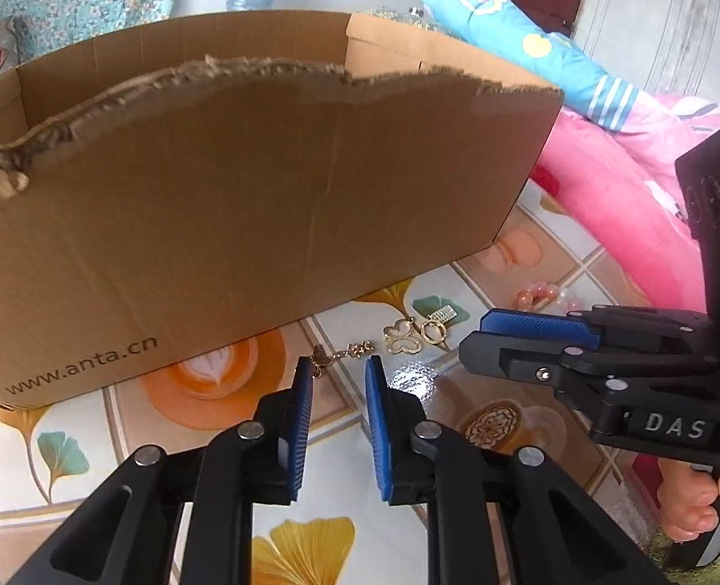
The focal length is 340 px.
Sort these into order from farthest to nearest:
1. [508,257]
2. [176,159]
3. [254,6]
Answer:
[254,6], [508,257], [176,159]

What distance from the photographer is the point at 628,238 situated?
0.24 m

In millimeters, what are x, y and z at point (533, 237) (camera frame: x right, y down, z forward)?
(130, -40, 226)

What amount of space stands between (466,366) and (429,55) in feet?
0.66

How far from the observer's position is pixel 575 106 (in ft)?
1.55

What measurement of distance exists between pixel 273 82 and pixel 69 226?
6.1 centimetres

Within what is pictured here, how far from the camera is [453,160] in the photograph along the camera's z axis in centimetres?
12.2

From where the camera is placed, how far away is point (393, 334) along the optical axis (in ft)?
0.52

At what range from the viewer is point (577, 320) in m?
0.14

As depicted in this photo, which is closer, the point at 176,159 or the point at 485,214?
the point at 176,159

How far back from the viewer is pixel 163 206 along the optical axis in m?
0.07

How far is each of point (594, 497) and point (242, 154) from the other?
201 mm

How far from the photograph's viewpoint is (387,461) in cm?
7.4

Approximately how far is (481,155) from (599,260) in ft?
0.56

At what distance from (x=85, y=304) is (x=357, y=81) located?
0.10 meters

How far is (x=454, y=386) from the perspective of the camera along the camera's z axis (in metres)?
0.14

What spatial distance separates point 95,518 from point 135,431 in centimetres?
7.3

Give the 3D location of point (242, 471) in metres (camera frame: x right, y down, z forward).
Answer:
(-0.025, 0.040, 0.064)

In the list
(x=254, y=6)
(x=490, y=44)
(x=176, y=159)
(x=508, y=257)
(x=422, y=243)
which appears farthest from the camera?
(x=254, y=6)

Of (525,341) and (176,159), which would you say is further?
(525,341)

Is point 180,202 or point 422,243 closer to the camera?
point 180,202

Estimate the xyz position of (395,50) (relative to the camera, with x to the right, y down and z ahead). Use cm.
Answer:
(3.0, -18.8, 21.4)

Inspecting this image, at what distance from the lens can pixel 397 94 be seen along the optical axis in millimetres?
84
